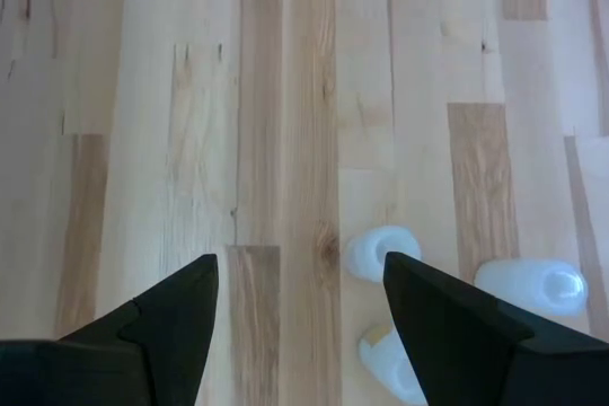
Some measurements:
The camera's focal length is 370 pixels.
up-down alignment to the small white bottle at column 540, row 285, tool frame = down 6 cm
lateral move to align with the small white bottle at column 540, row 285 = right 15 cm
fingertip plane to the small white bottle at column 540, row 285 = 8 cm
